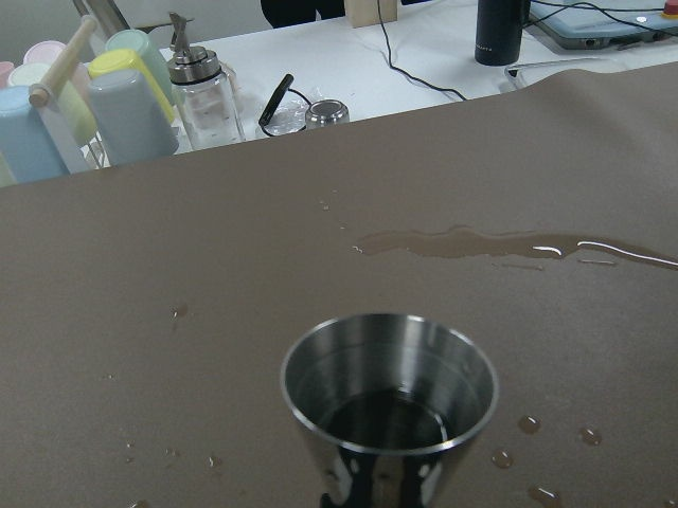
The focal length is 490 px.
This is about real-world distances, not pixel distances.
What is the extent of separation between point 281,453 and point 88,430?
0.11 m

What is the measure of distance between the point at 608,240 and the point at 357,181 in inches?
7.40

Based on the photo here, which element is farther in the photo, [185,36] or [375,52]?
[375,52]

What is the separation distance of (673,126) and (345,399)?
0.38 meters

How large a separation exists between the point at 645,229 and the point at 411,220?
154 mm

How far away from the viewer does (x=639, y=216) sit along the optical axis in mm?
334

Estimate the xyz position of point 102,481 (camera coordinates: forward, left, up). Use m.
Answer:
(0.237, 0.115, -0.109)

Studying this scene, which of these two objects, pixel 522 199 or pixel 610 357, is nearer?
pixel 610 357

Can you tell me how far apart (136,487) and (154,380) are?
61mm

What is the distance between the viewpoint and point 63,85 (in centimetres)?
50.1

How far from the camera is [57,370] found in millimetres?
291

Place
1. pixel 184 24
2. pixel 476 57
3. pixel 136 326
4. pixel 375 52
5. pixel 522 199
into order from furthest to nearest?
pixel 375 52
pixel 476 57
pixel 184 24
pixel 522 199
pixel 136 326

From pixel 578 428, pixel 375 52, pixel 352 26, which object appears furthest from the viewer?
pixel 352 26

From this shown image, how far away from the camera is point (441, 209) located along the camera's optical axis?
0.36 metres

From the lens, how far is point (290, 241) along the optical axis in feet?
1.17

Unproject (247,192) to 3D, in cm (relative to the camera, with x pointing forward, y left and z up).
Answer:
(41.0, 7.7, 5.4)

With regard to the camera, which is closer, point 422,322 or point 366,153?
point 422,322

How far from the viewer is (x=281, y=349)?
0.28m

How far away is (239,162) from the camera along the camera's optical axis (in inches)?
17.54

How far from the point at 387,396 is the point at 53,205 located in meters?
0.36

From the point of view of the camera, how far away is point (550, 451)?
225mm

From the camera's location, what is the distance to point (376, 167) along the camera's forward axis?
1.362 ft

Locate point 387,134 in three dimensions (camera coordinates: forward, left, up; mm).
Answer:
(454, -44, 112)
